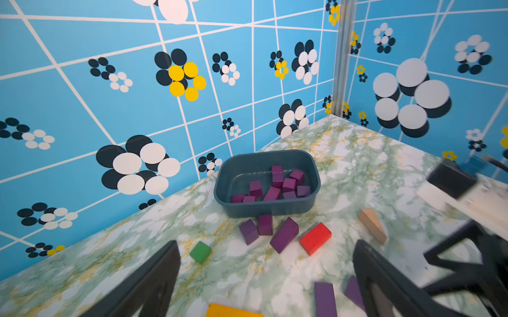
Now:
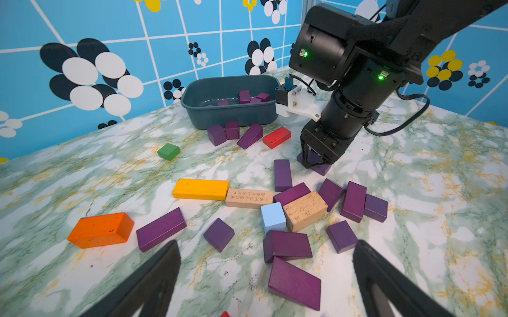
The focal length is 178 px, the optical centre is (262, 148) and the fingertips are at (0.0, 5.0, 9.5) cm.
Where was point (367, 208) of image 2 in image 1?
out of view
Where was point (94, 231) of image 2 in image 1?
out of view
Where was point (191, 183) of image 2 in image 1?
[222, 312]
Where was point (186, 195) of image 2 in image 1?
out of view
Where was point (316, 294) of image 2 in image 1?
out of view
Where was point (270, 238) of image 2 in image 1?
out of view
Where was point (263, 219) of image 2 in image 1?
out of view
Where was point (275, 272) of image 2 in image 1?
out of view
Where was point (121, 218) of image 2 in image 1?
out of view
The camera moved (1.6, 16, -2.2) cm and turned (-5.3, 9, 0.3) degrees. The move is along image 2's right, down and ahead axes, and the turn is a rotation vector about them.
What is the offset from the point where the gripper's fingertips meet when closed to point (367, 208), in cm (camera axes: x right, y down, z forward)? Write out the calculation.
Same point in image 1: out of view, so can't triangulate
Depth ~ 26.8 cm
Right of the camera ~ 15.7 cm
Down from the camera ~ 8.4 cm
Offset = (right, down, depth) - fingertips = (15.7, 8.4, 26.8) - (0.0, 5.0, 9.5) = (15.7, 3.4, 17.3) cm
Between the fingers? no
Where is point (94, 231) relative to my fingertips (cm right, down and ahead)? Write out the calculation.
Same point in image 1: out of view, so can't triangulate
Depth ~ 23.3 cm
Right of the camera ~ -22.0 cm
Down from the camera ~ 10.2 cm
Offset = (right, down, depth) - fingertips = (-22.0, 10.2, 23.3) - (0.0, 5.0, 9.5) = (-22.0, 5.2, 13.8) cm
Between the fingers? no
